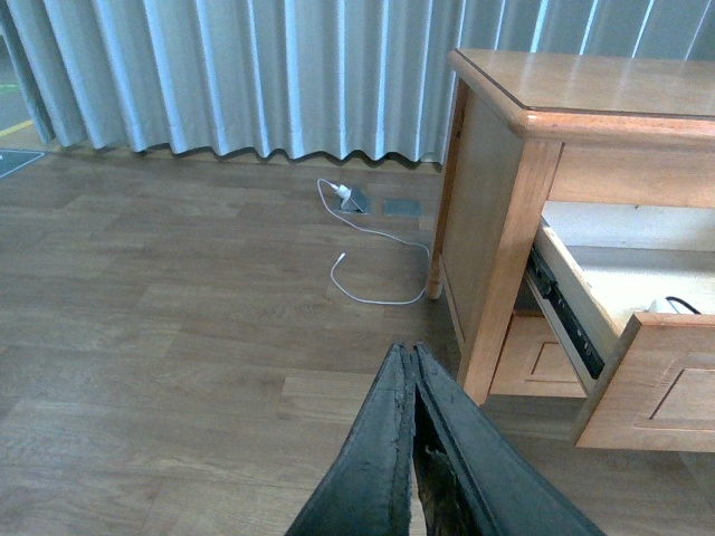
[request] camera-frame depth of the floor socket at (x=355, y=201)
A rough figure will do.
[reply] About 1403 millimeters
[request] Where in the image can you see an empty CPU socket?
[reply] Empty CPU socket not visible
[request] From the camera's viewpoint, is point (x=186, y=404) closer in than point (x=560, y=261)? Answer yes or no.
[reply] No
